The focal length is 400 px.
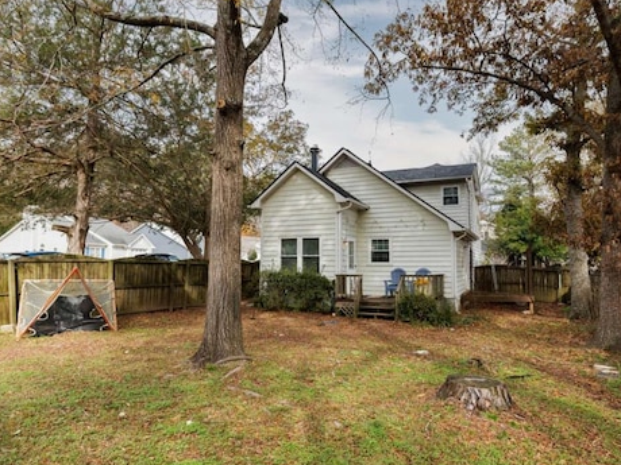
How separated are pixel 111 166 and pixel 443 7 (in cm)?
1112

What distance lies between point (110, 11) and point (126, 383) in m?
5.96

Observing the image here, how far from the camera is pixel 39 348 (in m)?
7.47

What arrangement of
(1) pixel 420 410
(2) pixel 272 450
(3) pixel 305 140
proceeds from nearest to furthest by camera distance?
(2) pixel 272 450 < (1) pixel 420 410 < (3) pixel 305 140

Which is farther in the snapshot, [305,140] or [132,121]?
[305,140]

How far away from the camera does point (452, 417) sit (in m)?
4.37

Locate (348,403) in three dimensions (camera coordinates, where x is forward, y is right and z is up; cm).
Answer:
(477, 45, -204)

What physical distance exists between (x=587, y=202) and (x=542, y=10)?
161 inches

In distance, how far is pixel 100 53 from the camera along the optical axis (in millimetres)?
10791

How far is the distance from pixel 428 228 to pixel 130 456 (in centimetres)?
1164

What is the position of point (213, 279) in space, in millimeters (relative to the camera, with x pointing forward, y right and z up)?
(6152, -1503, -733)

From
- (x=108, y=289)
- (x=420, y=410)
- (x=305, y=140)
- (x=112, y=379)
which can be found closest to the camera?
(x=420, y=410)

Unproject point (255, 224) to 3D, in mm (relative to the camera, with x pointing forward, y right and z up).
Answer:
(25438, -3526, 520)

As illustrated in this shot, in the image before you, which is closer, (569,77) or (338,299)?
(569,77)

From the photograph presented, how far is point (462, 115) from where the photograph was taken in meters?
11.2

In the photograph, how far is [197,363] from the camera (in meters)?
6.00

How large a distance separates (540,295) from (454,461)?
1717cm

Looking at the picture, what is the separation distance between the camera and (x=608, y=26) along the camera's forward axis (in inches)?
280

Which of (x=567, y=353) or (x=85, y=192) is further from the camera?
(x=85, y=192)

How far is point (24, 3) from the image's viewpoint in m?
8.95

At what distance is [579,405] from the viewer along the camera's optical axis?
5.00m

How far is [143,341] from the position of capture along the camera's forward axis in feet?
26.9

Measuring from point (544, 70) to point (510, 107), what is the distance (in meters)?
3.44
